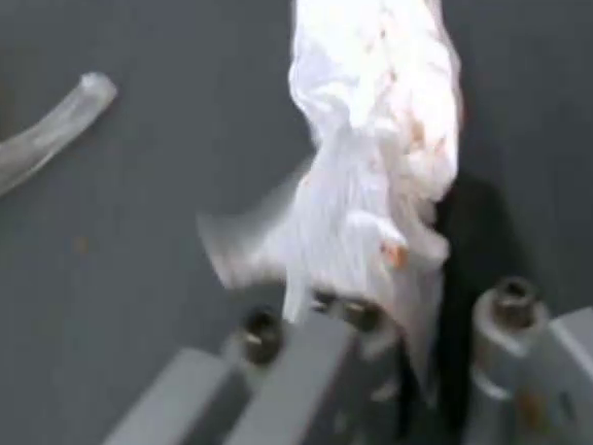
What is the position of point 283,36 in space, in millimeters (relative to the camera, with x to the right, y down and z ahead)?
(-3, -40, 142)

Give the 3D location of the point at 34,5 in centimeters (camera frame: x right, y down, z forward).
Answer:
(-8.1, -5.1, 16.4)

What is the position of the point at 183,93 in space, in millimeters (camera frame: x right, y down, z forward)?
(-30, -26, 139)

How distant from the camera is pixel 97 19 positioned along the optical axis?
0.509 feet

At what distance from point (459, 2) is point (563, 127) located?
0.043 m

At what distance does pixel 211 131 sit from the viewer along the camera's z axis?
5.34 inches

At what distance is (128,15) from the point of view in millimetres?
154

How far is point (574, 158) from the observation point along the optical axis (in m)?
0.106

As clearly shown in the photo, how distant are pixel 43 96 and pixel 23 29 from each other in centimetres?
2.7

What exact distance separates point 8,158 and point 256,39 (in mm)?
66

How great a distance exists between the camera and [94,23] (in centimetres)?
15.5

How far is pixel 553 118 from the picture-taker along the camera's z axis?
0.111 meters

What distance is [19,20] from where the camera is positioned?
6.39 inches

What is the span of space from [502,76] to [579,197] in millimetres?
31

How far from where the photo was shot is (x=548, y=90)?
0.378 ft

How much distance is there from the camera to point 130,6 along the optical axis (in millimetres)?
156
